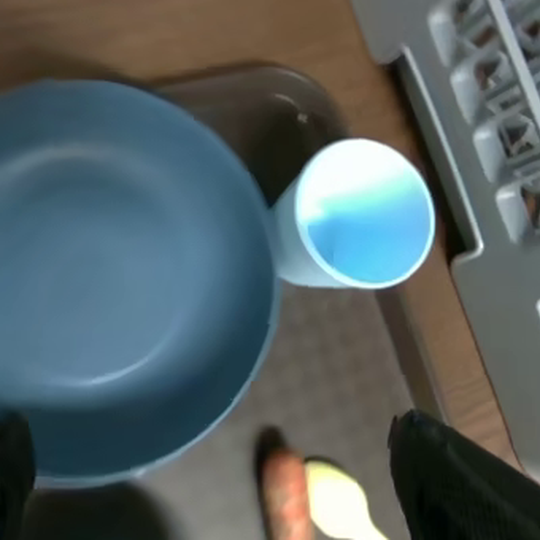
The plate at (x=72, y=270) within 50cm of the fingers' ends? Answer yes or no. yes
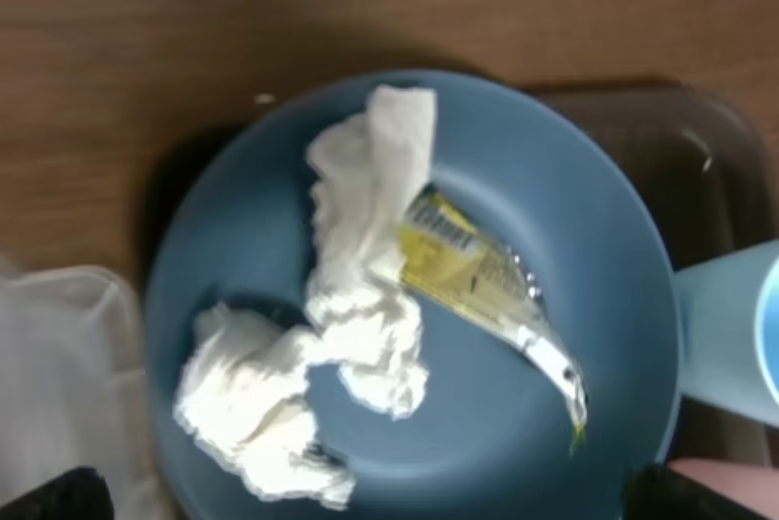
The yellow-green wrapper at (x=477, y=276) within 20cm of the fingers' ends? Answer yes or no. yes
